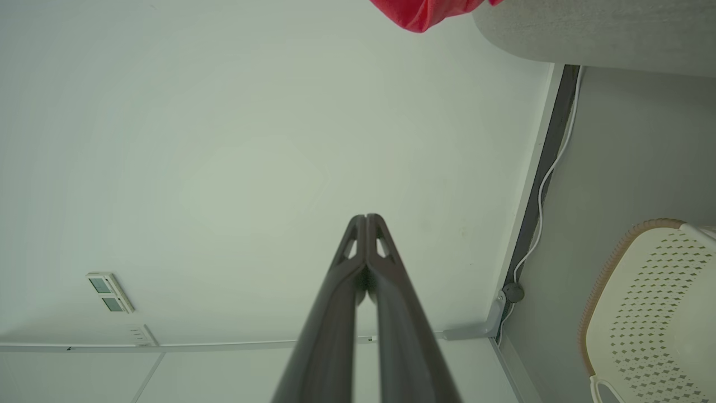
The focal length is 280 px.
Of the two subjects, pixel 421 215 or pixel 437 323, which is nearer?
pixel 421 215

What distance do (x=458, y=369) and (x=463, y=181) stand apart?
553mm

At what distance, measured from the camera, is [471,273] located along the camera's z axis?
0.801m

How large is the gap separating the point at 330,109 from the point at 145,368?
3.178 feet

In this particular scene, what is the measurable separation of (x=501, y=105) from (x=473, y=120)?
0.063 meters

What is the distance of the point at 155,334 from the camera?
0.866 meters

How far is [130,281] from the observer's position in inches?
30.00

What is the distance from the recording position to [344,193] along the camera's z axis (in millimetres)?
668

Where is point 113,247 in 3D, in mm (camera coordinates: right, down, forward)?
(-641, 126, 706)

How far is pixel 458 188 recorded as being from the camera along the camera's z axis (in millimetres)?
674

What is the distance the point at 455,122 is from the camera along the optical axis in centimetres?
59.8

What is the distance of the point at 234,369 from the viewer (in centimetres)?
83.0

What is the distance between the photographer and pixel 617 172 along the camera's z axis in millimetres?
480

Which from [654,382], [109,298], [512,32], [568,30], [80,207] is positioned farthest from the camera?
[109,298]

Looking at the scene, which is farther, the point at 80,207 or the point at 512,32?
the point at 80,207

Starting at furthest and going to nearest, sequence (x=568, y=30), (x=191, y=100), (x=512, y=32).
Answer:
1. (x=191, y=100)
2. (x=512, y=32)
3. (x=568, y=30)

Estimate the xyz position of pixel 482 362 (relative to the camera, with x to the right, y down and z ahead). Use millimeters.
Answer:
(368, 478, 802)

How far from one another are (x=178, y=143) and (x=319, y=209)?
1.115ft

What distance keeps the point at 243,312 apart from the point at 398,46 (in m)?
0.824

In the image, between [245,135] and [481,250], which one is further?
[481,250]

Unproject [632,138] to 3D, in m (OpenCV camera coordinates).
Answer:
(0.462, -0.103, 0.446)

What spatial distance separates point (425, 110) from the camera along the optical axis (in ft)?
1.914

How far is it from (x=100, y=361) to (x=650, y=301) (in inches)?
54.56
